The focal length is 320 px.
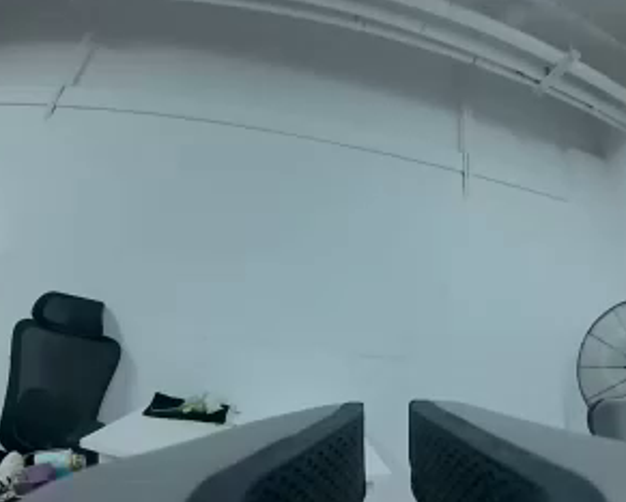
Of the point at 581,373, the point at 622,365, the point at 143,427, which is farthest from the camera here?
the point at 581,373

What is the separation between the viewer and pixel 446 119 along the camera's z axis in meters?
1.823

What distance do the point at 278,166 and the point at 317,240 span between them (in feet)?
1.428

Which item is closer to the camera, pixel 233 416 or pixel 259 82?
pixel 233 416

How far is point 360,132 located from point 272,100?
0.531 meters

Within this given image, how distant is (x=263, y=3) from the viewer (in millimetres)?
1483

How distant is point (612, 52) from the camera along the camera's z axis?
1566 mm

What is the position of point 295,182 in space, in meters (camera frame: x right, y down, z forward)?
(-0.093, -0.350, 1.658)

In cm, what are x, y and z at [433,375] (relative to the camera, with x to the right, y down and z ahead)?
(57.9, 63.0, 147.7)

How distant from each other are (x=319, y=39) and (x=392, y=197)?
45.92 inches

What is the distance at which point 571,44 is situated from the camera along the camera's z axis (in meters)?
1.661

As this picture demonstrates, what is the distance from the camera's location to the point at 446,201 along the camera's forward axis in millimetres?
1693

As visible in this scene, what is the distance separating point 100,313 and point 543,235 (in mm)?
2444

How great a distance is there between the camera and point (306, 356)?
4.827ft

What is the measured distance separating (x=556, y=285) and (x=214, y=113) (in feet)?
7.349

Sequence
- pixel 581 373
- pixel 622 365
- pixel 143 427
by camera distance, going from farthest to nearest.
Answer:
pixel 581 373 → pixel 622 365 → pixel 143 427

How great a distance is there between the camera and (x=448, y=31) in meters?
1.421

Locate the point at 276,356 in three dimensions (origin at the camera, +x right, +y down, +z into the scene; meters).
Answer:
(-0.175, 0.478, 1.466)

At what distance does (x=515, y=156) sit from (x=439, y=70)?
0.786 metres

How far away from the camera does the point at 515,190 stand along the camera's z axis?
1745 millimetres

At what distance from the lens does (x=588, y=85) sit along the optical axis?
1.442 m

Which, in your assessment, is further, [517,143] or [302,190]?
[517,143]

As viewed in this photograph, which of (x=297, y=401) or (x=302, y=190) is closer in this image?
(x=297, y=401)
